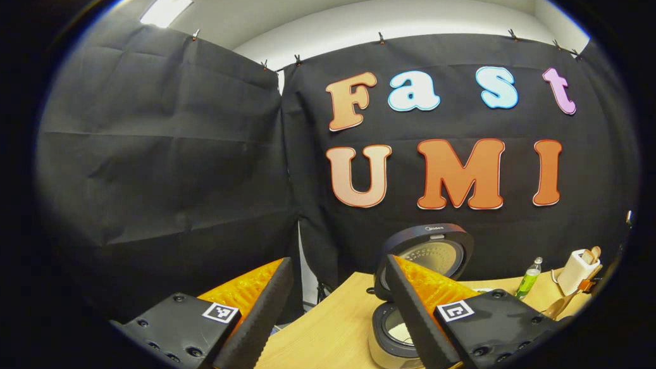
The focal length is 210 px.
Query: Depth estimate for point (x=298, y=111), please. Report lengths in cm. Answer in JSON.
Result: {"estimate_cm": 112}
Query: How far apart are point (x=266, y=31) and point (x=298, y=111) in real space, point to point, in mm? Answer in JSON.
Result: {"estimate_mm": 1291}
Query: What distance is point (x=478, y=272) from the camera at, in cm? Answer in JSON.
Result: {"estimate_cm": 61}
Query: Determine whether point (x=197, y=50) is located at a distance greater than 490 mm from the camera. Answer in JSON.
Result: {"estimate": true}
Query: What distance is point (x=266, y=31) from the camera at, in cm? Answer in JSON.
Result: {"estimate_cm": 137}
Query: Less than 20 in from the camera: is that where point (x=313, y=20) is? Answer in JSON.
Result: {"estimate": false}
